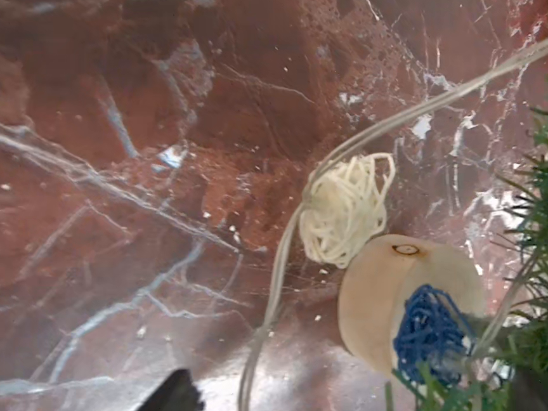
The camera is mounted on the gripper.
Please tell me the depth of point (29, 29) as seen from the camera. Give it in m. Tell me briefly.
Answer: Point (29, 29) is at a depth of 0.192 meters.
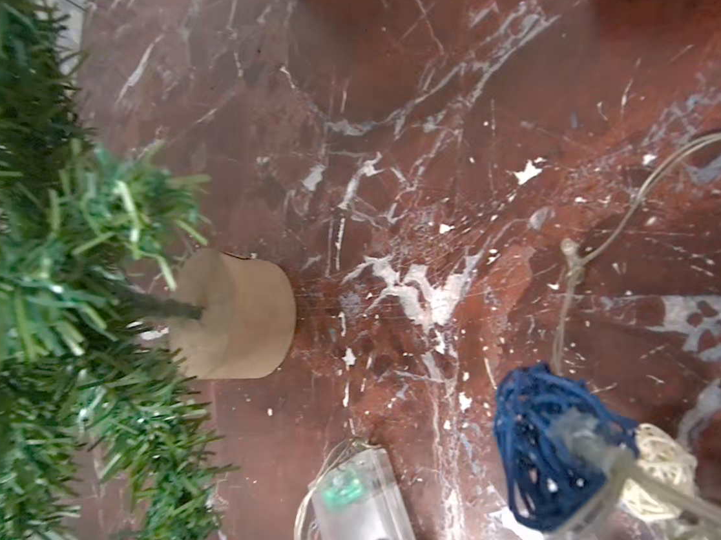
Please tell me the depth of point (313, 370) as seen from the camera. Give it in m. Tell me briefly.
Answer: Point (313, 370) is at a depth of 0.290 meters.
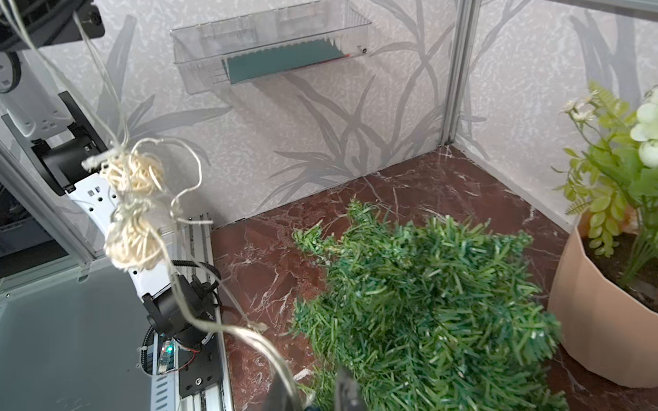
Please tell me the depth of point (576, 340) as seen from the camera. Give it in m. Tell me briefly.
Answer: Point (576, 340) is at a depth of 0.466 meters.
